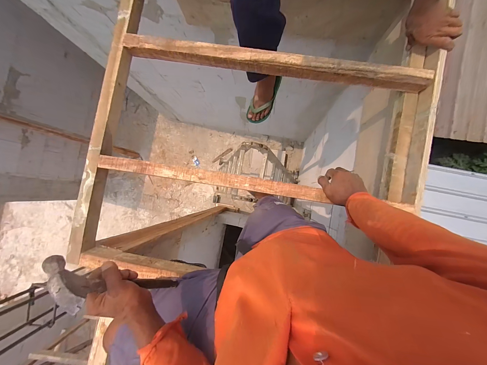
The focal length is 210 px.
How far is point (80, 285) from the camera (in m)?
0.39
